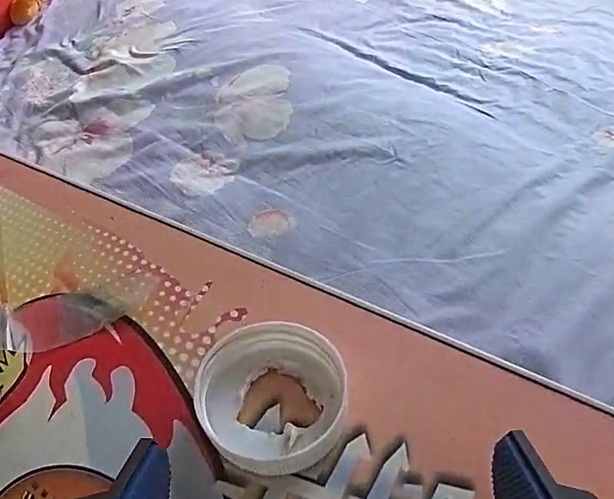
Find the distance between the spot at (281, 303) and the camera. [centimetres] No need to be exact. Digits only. 16
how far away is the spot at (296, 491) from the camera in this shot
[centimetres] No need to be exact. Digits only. 12
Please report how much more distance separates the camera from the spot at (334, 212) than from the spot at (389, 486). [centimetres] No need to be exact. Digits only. 41
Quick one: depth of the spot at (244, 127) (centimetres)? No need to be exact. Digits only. 63
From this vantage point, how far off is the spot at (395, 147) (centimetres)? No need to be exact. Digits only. 57
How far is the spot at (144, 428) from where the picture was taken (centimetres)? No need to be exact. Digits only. 13
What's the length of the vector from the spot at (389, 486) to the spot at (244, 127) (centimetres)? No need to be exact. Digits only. 56
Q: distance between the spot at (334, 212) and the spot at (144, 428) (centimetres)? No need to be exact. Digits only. 41
